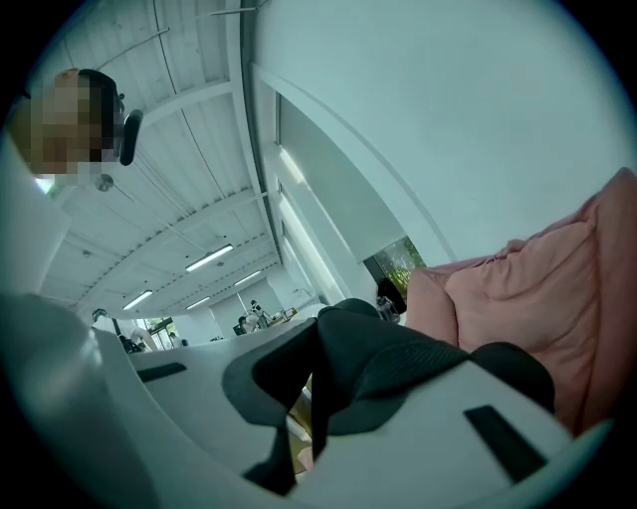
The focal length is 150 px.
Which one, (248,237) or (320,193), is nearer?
(320,193)

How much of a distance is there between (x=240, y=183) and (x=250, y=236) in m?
1.988

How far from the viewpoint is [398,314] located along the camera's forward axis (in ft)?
3.436

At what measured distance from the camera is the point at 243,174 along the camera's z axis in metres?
2.123

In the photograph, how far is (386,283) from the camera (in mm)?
1253

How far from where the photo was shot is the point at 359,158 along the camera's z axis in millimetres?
502

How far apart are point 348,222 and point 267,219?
108.76 inches

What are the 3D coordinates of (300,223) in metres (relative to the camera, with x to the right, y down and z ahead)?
(-0.307, -0.388, 2.339)

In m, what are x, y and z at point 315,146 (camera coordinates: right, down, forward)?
(-0.033, -0.762, 1.003)

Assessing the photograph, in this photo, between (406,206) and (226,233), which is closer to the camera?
(406,206)

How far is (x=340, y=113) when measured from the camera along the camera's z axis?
0.471m

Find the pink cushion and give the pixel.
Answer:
(536, 289)

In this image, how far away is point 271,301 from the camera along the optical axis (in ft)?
15.035

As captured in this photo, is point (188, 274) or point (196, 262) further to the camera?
point (188, 274)

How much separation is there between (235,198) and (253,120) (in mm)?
1376

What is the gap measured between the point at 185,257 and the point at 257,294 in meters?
2.419

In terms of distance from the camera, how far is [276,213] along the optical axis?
123.20 inches

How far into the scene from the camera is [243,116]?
45.53 inches
